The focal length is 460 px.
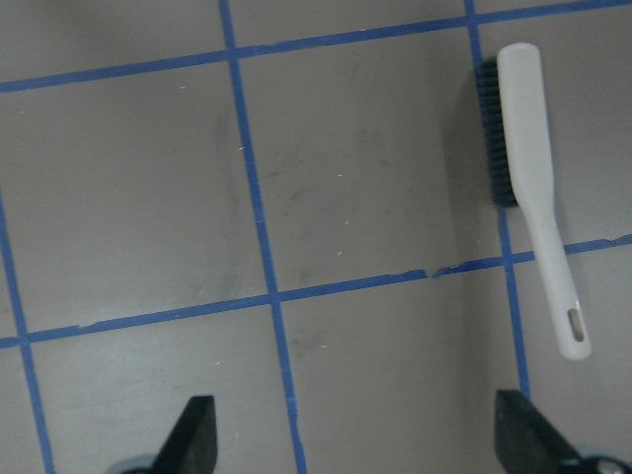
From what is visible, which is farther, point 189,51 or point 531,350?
point 531,350

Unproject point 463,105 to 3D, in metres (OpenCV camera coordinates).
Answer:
(0.144, -0.131, 0.450)

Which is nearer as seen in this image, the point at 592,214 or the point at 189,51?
the point at 189,51

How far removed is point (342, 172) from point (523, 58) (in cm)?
18.9

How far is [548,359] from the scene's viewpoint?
18.46 inches

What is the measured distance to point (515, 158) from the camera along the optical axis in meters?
0.411

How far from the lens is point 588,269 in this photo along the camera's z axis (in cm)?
46.6

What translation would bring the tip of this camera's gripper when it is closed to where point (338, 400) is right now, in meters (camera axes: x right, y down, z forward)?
(0.009, 0.105, 0.299)

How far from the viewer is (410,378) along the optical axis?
0.462m

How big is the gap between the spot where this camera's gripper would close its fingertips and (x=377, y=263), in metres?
0.300

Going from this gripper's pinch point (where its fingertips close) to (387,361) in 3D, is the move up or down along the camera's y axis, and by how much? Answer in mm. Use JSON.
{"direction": "down", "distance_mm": 66}

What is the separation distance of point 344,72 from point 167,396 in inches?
14.17

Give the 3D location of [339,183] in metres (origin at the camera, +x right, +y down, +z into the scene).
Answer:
(0.021, -0.054, 0.448)

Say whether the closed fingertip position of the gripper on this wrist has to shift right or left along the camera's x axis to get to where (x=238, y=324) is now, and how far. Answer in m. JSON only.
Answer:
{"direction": "left", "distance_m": 0.090}

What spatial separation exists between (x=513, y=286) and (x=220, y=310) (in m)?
0.294

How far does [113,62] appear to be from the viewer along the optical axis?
0.429 m

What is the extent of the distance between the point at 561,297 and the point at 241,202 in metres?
0.298

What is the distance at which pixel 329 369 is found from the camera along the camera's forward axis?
1.501 ft

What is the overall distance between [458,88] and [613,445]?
405 mm

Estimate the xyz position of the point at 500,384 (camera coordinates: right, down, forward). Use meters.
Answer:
(0.187, 0.149, 0.468)

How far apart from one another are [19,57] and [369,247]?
37.5cm

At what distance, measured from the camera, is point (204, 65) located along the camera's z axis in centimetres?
43.4

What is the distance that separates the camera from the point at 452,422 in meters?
0.467

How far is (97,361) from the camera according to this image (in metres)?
0.444
